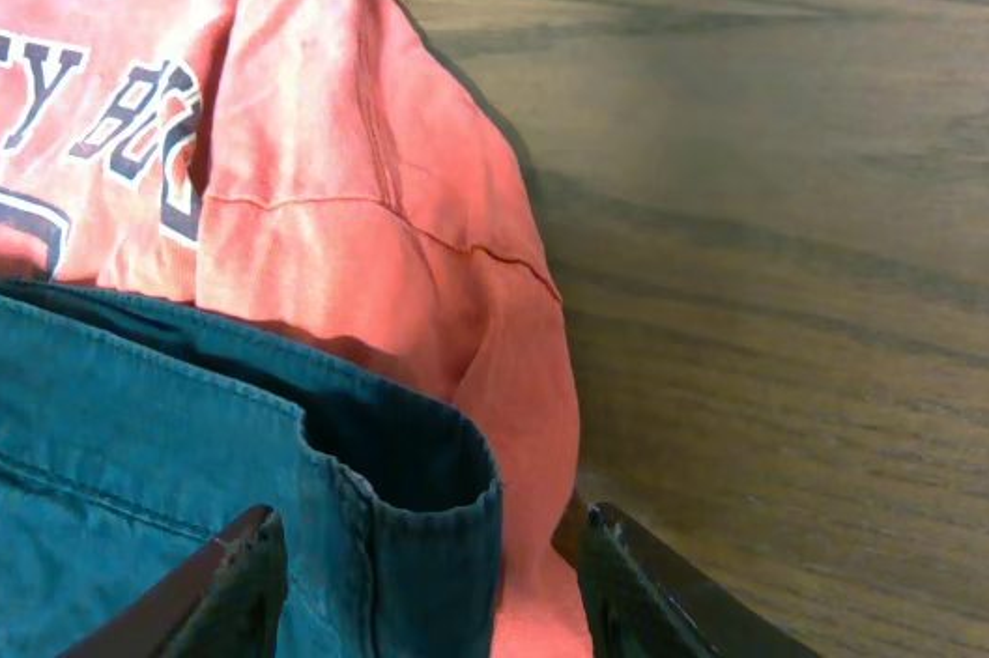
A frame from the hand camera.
<question>0.05 m forward along the gripper axis — would that still leave it short of the red shirt seen at (372, 191)? Return a boolean.</question>
<answer>True</answer>
<question>For alignment with the red shirt seen at (372, 191), would you move the gripper left or right?</question>
<answer>Left.</answer>
<question>Camera frame question: should the TCP go up or down to point at the red shirt seen at (372, 191)?</question>
<answer>Up.</answer>
